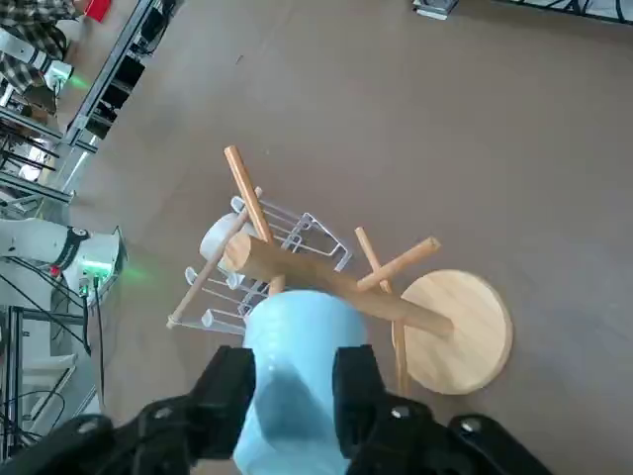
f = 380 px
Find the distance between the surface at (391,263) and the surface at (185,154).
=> 95.4 centimetres.
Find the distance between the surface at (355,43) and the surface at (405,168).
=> 33.1 centimetres.
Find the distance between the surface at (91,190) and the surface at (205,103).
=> 74.5 centimetres.
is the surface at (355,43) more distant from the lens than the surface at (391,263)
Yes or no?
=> Yes.
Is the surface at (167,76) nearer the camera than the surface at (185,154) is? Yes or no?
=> No.
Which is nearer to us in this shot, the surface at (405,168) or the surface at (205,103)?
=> The surface at (405,168).
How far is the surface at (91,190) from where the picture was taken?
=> 152.0 centimetres.
